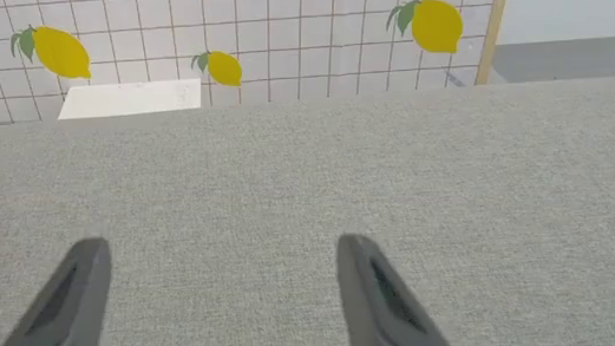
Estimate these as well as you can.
1. Along the viewing direction, how far away is point <39, 149> (cm)? Leave out the unit.
38.6
2. Camera-wise, point <261, 253> or point <195, 54>, which is closer?
point <261, 253>
3. Estimate the real-world distance between point <418, 170> and point <298, 158>. Report lengths in cm. Leave out the unit.
7.3
4. Estimate depth: point <298, 158>. Report lengths in cm. Leave out the unit.
37.2
5. At what distance from the camera does point <5, 292> appear (cm)? Leave out the unit.
26.9
6. Please compute the straight-line distance between point <307, 63> and point <195, 54>. Report lengths in cm. Leave out the unit.
18.2
7. What's the 3D distance point <5, 292> to point <39, 149> (cm)? Leave out the unit.
14.6
8. is point <418, 170> further away than 16 cm from cam
Yes
